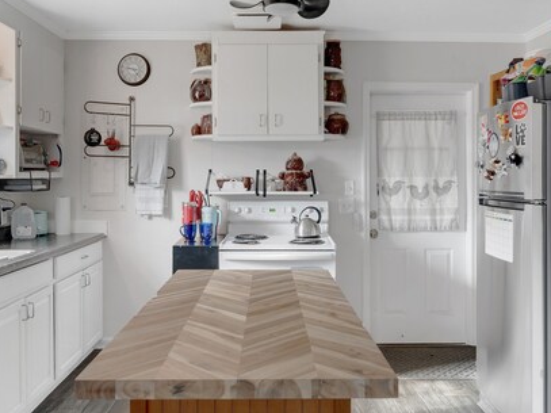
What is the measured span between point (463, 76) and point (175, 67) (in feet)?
7.28

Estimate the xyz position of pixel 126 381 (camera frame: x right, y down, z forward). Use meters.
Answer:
(-0.30, 0.35, 1.15)

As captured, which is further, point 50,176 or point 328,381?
point 50,176

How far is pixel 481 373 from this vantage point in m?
3.36

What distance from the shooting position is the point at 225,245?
12.3 feet

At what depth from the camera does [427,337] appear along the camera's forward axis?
4.41 meters

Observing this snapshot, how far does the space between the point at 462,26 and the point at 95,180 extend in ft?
9.74

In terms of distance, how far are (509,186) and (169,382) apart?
2279 millimetres

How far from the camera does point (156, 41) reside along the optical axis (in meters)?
4.21

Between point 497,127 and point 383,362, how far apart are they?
6.93ft

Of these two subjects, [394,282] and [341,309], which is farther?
[394,282]

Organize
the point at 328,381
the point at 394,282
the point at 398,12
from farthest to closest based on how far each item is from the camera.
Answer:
the point at 394,282
the point at 398,12
the point at 328,381

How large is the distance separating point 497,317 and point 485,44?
2242mm

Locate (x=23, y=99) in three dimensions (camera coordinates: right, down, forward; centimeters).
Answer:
(-157, -67, 347)

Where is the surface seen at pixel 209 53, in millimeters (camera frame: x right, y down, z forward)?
(-474, -1096, 3970)

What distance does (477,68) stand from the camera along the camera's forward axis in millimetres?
4289

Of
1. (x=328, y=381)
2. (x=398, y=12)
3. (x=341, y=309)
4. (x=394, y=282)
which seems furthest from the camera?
(x=394, y=282)

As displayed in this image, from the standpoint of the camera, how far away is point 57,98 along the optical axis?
13.3 feet

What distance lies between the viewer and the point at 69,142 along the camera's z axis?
4258mm

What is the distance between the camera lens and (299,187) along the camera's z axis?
414 cm

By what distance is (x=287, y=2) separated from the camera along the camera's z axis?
265cm

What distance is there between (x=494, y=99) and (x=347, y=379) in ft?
11.8

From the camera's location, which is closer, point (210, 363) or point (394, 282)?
point (210, 363)
